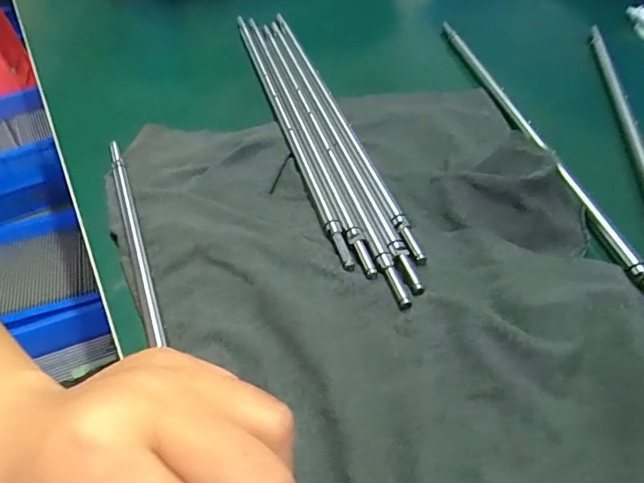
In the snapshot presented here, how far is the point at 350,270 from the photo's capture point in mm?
210

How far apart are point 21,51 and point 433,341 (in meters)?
1.471

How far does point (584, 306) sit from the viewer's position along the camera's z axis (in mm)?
194

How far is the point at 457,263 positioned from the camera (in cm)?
21.4

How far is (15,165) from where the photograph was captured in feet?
3.641

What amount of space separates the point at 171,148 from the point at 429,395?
19.9 centimetres

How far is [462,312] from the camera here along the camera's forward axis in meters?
0.188

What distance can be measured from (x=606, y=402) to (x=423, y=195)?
116 millimetres

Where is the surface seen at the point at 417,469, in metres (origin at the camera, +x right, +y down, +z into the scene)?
(0.030, 0.073, 0.149)

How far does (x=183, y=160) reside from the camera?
26.4cm

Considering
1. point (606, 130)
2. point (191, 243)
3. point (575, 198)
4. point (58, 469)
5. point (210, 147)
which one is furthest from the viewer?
point (606, 130)

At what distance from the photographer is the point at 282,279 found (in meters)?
0.202

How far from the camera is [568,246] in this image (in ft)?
0.738

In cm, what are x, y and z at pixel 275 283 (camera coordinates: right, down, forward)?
(-2.1, 1.8, 20.0)

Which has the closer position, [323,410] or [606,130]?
[323,410]

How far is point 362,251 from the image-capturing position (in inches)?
8.49

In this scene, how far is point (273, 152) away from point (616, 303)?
0.592 ft

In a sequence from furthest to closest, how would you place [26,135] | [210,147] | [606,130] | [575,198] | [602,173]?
1. [26,135]
2. [602,173]
3. [606,130]
4. [210,147]
5. [575,198]

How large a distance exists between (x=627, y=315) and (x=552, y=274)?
3.1cm

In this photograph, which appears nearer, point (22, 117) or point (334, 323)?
point (334, 323)

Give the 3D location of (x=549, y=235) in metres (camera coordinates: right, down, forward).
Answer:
(0.106, -0.002, 0.225)

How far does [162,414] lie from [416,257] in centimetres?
13.4
